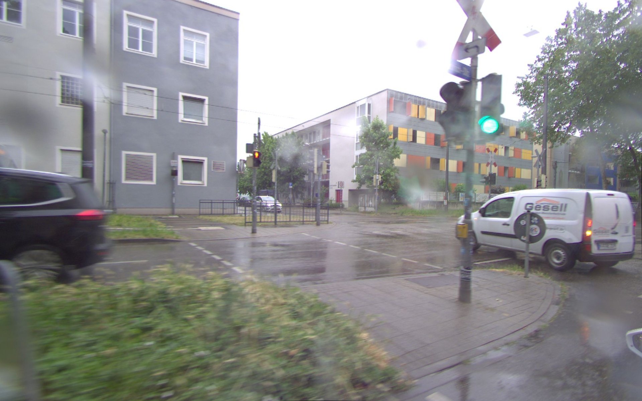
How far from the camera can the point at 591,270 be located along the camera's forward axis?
6.82m

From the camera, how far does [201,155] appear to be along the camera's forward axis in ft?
70.5

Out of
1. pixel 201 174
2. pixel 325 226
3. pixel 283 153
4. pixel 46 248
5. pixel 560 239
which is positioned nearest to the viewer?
pixel 46 248

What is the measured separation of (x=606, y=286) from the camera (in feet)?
22.7

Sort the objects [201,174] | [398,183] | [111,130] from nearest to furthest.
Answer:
[111,130] → [201,174] → [398,183]

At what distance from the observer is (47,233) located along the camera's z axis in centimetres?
458

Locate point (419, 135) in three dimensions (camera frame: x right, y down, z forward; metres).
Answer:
(11.02, -7.48, 37.97)

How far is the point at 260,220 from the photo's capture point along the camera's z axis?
600 inches

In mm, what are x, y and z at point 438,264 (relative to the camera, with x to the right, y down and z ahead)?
(2586, 1323, 7376)

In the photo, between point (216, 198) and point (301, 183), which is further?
point (301, 183)

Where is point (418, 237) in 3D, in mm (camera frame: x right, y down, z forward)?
(3309, 1150, 11436)

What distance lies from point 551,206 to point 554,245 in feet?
2.84

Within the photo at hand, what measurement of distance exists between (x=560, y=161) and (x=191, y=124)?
5589 cm

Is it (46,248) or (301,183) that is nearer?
(46,248)

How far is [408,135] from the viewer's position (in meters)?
36.7

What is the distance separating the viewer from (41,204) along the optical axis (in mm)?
4603

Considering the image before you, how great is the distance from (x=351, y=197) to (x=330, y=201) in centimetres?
299

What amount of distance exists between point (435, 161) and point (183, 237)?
36.0 meters

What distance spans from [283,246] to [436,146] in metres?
34.8

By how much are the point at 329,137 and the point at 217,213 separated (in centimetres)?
2835

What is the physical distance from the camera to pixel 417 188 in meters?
33.0

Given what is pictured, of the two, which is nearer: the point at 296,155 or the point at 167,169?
the point at 167,169

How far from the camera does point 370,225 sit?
14.8m
